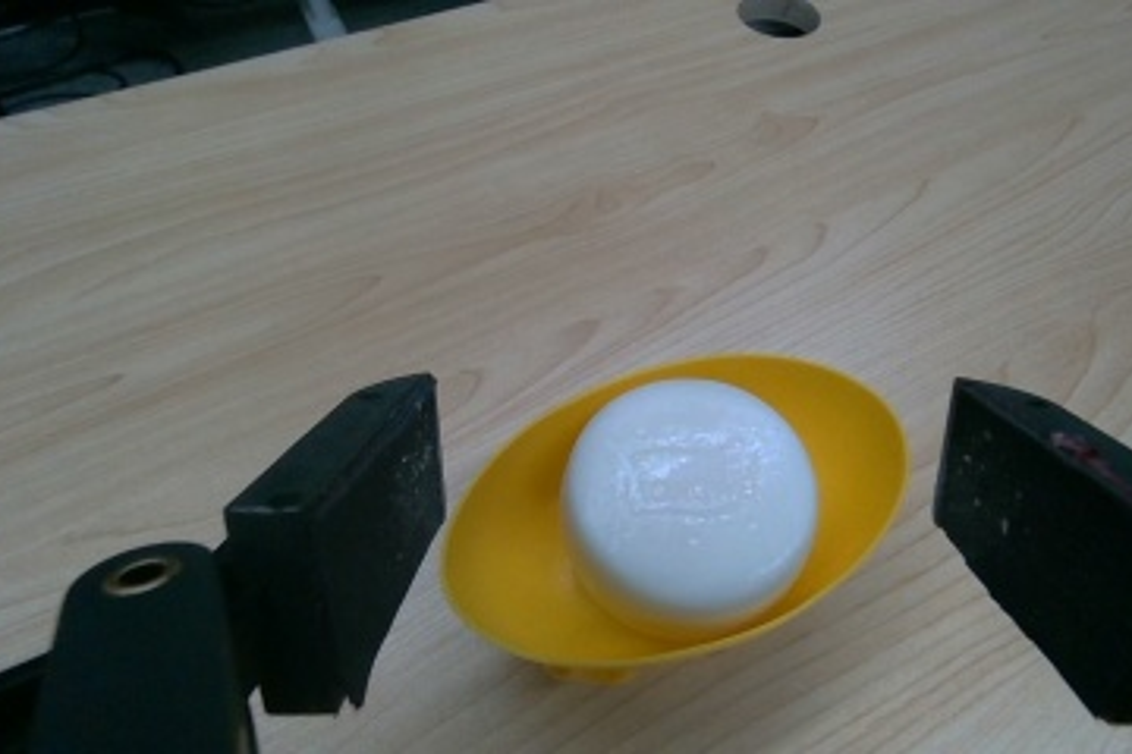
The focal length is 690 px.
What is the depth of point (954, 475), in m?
0.094
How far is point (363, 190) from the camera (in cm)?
30.8
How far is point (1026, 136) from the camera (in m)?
0.351
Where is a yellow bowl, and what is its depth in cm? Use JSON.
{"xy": [517, 598], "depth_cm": 17.5}
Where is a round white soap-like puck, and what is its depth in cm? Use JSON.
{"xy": [690, 485], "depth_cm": 16.7}
